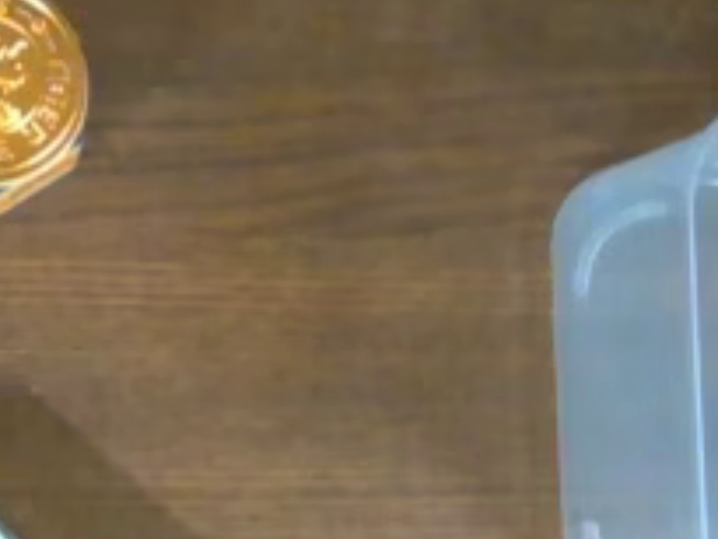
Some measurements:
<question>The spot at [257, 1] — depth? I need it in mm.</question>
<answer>The spot at [257, 1] sits about 277 mm away.</answer>
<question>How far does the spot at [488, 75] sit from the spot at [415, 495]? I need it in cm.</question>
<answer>approx 10.3 cm</answer>
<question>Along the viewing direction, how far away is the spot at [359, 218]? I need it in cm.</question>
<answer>About 28.0 cm from the camera.</answer>
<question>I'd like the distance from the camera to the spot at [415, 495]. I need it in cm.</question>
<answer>Approximately 27.8 cm.</answer>
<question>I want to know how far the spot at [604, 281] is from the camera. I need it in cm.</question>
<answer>Around 29.5 cm.</answer>
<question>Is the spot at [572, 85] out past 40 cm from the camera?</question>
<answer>no</answer>
